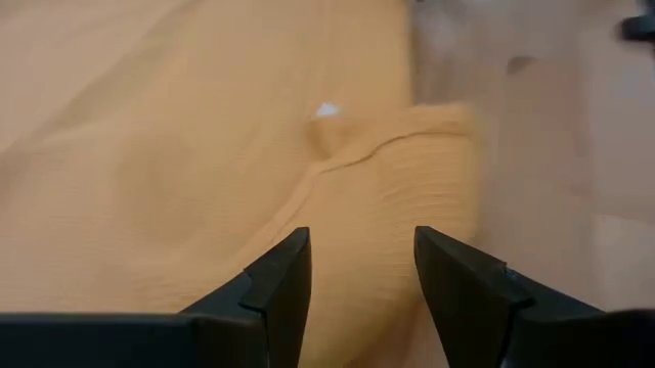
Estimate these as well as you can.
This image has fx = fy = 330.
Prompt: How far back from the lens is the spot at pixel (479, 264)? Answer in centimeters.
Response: Estimated at 7.5 centimeters.

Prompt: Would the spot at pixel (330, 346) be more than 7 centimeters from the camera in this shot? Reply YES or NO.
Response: YES

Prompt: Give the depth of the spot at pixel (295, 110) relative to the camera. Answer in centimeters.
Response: The camera is 23.8 centimeters from the spot at pixel (295, 110).

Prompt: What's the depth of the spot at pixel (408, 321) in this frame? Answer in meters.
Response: It's 0.142 meters away.

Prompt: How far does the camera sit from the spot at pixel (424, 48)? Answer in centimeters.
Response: 27.6 centimeters.

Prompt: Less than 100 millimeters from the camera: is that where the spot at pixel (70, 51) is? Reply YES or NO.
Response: NO

